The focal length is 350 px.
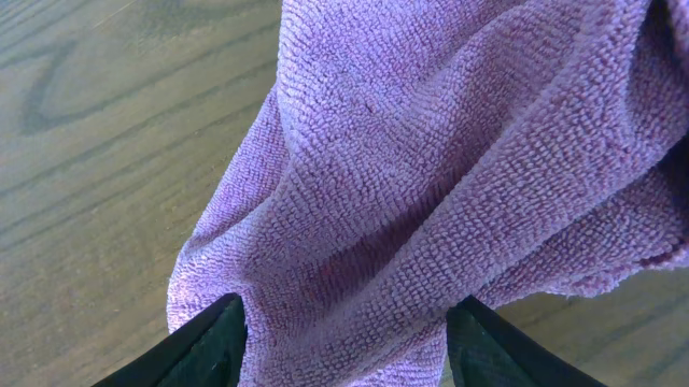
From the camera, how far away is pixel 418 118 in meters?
0.092

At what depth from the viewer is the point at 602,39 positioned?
0.070 metres

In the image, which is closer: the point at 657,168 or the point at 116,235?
the point at 657,168

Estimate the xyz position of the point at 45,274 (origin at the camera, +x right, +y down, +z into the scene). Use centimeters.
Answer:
(-14.2, 4.0, 16.7)

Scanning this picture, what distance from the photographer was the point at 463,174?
0.286 feet

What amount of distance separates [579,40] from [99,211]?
0.194 m

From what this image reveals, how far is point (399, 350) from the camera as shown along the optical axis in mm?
88

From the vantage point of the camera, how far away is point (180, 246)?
150 mm

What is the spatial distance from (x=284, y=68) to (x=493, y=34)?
2.15 inches

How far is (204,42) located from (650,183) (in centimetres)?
17.5

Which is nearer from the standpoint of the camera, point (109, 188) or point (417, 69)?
point (417, 69)

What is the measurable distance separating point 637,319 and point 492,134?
3.11 inches

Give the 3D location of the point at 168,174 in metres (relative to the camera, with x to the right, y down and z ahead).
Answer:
(-0.078, -0.008, 0.158)

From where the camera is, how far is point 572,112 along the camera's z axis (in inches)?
2.81

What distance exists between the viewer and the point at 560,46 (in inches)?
3.04

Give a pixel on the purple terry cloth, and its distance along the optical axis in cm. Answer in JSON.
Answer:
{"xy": [432, 184], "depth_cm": 8.8}

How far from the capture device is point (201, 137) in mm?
156

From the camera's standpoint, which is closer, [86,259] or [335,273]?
[335,273]
